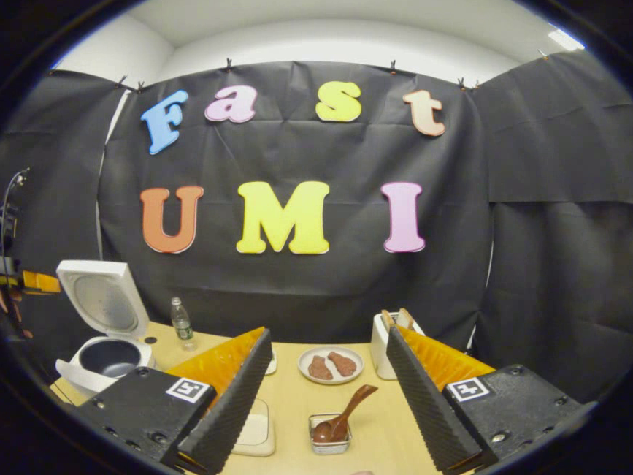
Query: Which has more distance from the camera: the spot at pixel (215,183) or the white toaster at (382,340)? Reply in plain English.
Result: Of the white toaster at (382,340) and the spot at pixel (215,183), the camera is farther from the spot at pixel (215,183).
Query: Depth to the spot at pixel (158,197), please. Reply in plain English.
Result: The spot at pixel (158,197) has a depth from the camera of 842 mm.
Query: I want to know how far the white toaster at (382,340) is from the spot at pixel (486,243). Reply in plain English.
Result: The vector from the white toaster at (382,340) to the spot at pixel (486,243) has a length of 750 mm.
Query: Can you tell how far the spot at pixel (486,243) is from the camera? Reply in plain English.
Result: The distance from the camera to the spot at pixel (486,243) is 886 mm.
Query: please estimate depth for the spot at pixel (376,167)
Reply in plain English.
Result: From where the picture was taken, the spot at pixel (376,167) is about 908 mm away.
Query: how far away is the spot at pixel (447,129) from the camera in this shot
Reply in plain English.
Result: The spot at pixel (447,129) sits 921 mm from the camera.
